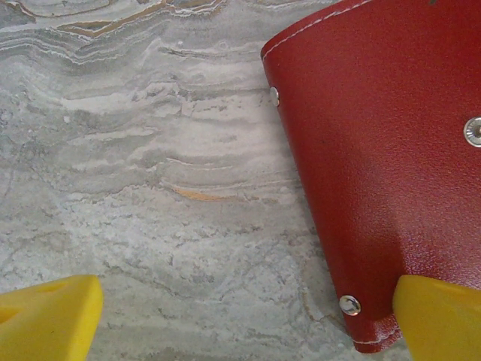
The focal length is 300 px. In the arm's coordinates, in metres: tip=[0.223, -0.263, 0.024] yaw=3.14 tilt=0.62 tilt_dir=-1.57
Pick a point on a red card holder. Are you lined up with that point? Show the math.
Red card holder: pixel (376, 150)
Going straight down, the gripper lands at: (248, 286)
Gap right in the image: about 0.039 m
Gap up in the image: about 0.043 m
Image right, in the arm's axes = (cos(yaw), sin(yaw)) = (cos(3.14), sin(3.14)) = (-1.000, 0.002)
Image up, in the arm's axes = (-sin(yaw), cos(yaw)) = (-0.002, -1.000)
Move = gap right * image right + gap up * image up = 0.039 * (-1.000, 0.002) + 0.043 * (-0.002, -1.000) = (-0.039, -0.043) m
Goal = tip + move = (0.223, -0.263) + (-0.039, -0.043) = (0.184, -0.306) m
Length of the move = sqrt((-0.039)^2 + (-0.043)^2) = 0.058 m
Lined up (within 0.02 m)? 0.058 >= 0.02, so no
